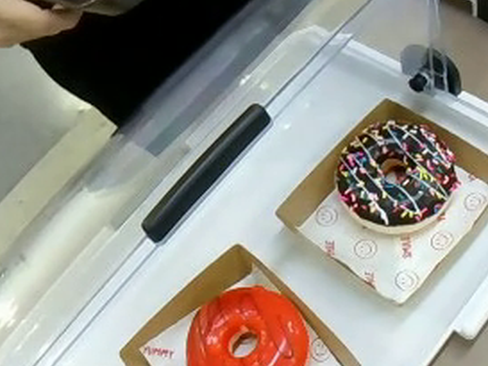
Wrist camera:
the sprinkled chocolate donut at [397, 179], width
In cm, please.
About 9.0 cm

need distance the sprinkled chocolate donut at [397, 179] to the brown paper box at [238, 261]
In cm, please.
About 13.9 cm

